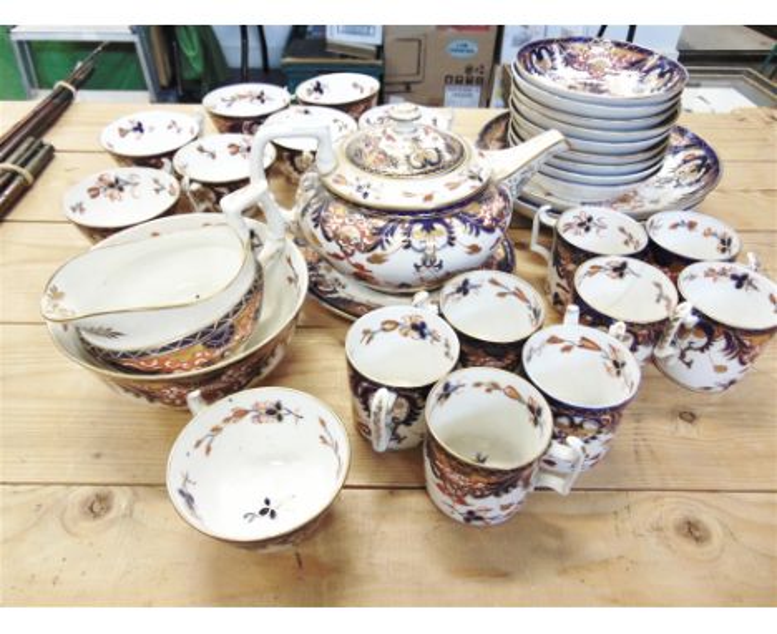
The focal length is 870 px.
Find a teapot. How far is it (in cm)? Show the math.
Pixel: (399, 199)
Opposite edges: (223, 199), (565, 146)
Span in the image = √((565 - 223)² + (199 - 146)²) = 346 px
True span ≈ 22.5 cm
Distance = focal length · true span / span in the image = 870 · 22.5 / 346 = 56.6 cm
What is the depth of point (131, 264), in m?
0.58
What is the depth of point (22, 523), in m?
0.50
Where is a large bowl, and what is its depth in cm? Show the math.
Pixel: (231, 367)
Opposite edges: (95, 374), (304, 291)
Span in the image = √((304 - 95)² + (374 - 291)²) = 225 px
True span ≈ 13.6 cm
Distance = focal length · true span / span in the image = 870 · 13.6 / 225 = 52.6 cm
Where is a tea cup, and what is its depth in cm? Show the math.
Pixel: (583, 382)
Opposite edges: (570, 304), (595, 463)
Span in the image = √((595 - 570)² + (463 - 304)²) = 161 px
True span ≈ 10.0 cm
Distance = focal length · true span / span in the image = 870 · 10.0 / 161 = 54.0 cm
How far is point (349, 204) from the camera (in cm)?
56.5
